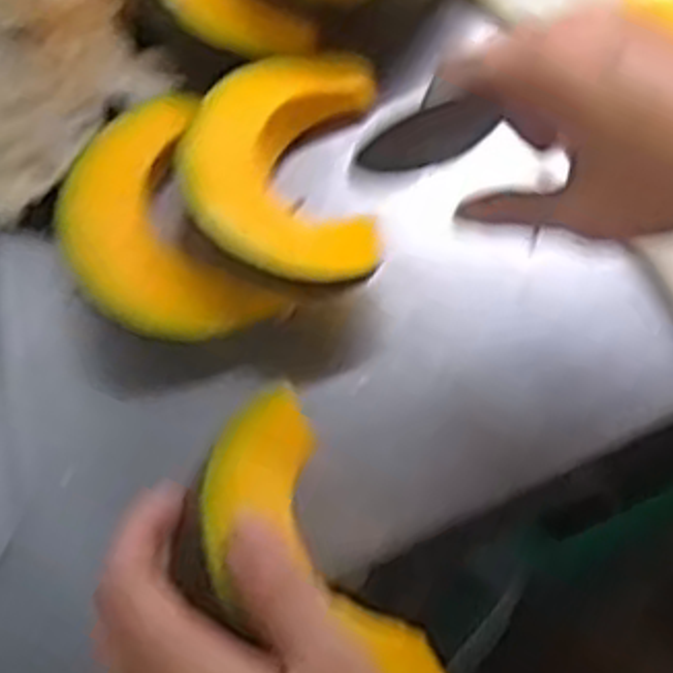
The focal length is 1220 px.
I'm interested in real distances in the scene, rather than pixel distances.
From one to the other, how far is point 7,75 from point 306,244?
7.23 inches

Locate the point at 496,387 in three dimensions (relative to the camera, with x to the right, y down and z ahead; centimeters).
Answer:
(6.5, 2.0, 49.4)

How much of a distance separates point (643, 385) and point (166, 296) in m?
0.197

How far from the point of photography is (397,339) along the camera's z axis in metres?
0.502

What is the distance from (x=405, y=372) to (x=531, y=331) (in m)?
0.054

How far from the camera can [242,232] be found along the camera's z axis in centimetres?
48.7

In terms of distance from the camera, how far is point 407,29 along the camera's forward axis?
0.566m

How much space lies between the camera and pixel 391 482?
0.481 metres

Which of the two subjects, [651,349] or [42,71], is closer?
[651,349]

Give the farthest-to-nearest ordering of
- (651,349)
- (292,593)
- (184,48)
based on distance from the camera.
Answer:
(184,48) > (651,349) > (292,593)

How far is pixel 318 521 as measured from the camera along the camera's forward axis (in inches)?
18.52

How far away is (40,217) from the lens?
1.810 ft

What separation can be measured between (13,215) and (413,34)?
0.658 feet

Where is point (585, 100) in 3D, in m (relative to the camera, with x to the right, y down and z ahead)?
(0.079, -0.075, 0.376)

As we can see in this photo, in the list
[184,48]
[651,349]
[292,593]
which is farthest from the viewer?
[184,48]

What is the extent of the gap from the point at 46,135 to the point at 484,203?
0.746 feet

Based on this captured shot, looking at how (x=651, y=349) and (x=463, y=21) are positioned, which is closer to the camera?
(x=651, y=349)

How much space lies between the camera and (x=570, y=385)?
1.612 ft

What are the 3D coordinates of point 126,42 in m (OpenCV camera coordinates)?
(-0.098, -0.138, 0.569)

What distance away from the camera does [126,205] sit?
521 mm

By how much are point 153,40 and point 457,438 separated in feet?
0.778

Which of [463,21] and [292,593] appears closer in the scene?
[292,593]

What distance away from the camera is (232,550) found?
384 millimetres
